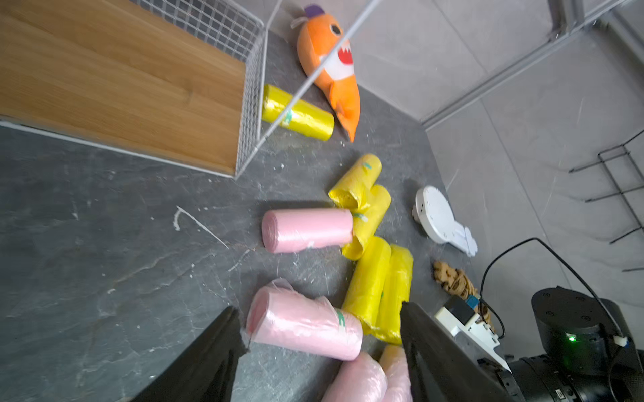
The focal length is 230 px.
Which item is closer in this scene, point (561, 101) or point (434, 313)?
point (434, 313)

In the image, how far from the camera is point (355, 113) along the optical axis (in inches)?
18.54

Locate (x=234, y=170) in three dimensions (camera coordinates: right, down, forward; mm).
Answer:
(-111, -26, 288)

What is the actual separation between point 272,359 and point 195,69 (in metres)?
0.354

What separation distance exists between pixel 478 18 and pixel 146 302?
2.627 ft

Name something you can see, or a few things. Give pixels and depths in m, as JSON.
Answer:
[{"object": "pink roll", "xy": [306, 325], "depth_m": 0.239}]

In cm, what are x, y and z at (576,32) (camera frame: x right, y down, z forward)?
(66.7, -39.0, 58.7)

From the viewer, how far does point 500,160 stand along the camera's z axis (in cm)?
69.9

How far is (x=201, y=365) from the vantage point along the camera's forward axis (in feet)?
0.219

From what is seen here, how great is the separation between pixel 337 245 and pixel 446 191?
569 mm

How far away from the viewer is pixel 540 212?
0.616 metres

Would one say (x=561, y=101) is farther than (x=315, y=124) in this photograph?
Yes

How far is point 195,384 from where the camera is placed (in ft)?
0.211

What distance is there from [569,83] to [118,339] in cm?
100.0

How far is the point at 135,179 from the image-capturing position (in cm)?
23.0

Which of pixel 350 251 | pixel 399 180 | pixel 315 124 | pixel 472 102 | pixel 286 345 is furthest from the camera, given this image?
pixel 472 102

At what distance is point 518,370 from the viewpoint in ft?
0.891

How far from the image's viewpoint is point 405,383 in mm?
291
